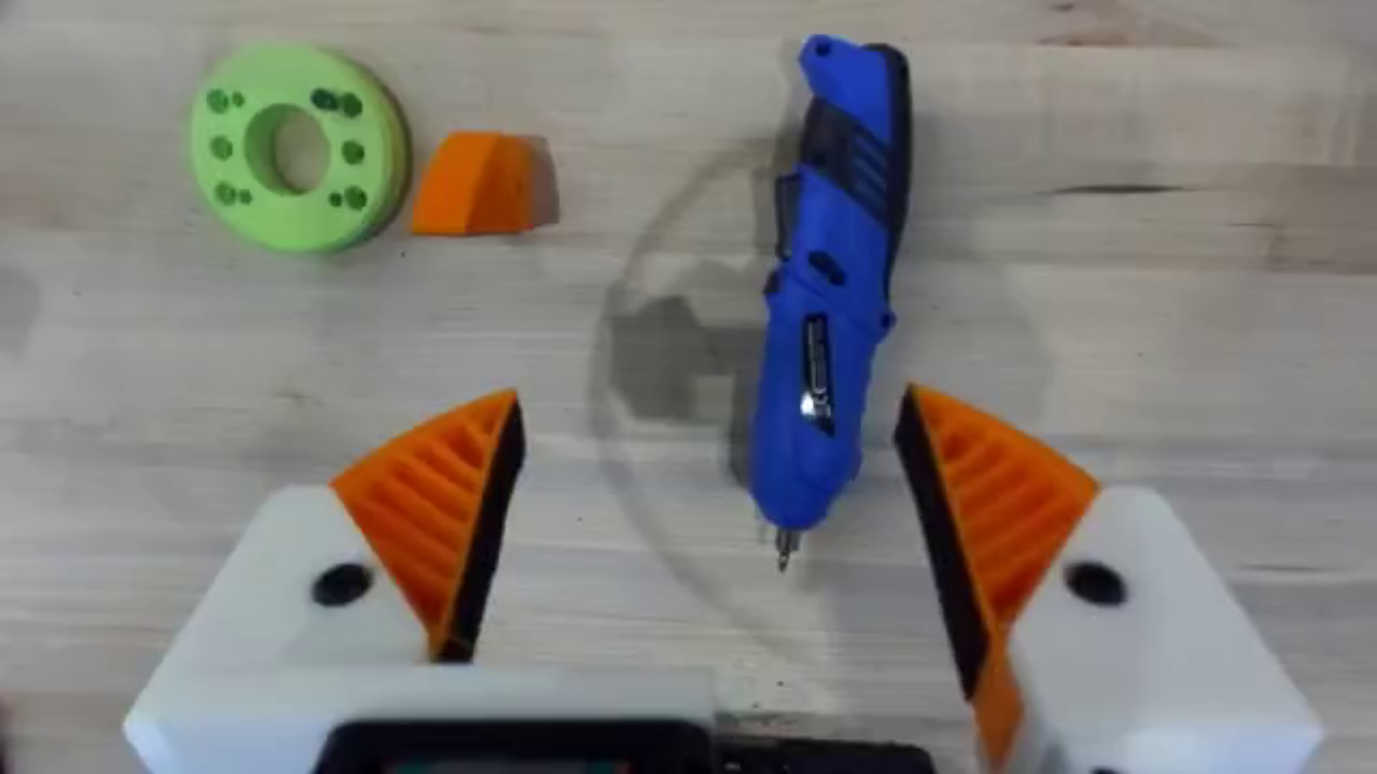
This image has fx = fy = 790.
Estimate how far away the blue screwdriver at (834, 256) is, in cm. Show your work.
Physical span ~ 19.9 cm
Edge pixels: (804, 532), (858, 45)
Span in pixels = sqrt((858 - 804)**2 + (532 - 45)**2) = 490 px
Depth = focal length * physical span / span in pixels = 790 * 19.9 / 490 = 32.1 cm
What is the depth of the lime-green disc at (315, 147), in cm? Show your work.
Physical span ~ 9.1 cm
Edge pixels: (192, 147), (407, 147)
Span in pixels = 407 - 192 = 215 px
Depth = focal length * physical span / span in pixels = 790 * 9.1 / 215 = 33.4 cm
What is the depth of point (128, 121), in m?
0.356
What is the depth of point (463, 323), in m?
0.367
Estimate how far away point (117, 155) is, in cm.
35.9
